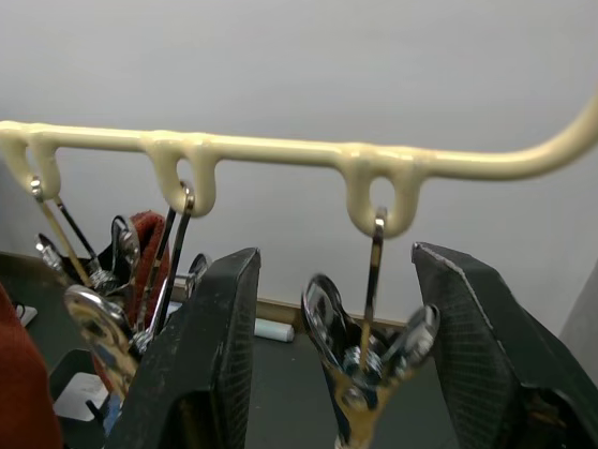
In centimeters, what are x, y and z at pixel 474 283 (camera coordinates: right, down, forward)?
(3.2, 1.1, 7.6)

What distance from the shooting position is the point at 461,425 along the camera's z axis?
7.7cm

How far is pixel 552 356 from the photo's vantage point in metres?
0.063

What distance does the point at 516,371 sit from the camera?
61mm

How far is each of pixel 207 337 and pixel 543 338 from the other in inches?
2.09

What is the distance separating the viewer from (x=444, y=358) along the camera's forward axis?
0.087 metres

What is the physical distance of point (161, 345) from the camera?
67 mm

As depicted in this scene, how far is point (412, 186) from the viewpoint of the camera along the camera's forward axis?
0.335ft

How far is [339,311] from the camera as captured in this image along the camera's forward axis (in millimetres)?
96

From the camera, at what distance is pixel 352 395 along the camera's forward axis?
0.097m

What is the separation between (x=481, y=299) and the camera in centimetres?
7.2

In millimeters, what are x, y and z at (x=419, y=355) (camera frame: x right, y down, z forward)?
(24, 26, 83)

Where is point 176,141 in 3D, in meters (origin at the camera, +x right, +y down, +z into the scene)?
(-0.028, -0.019, 0.096)
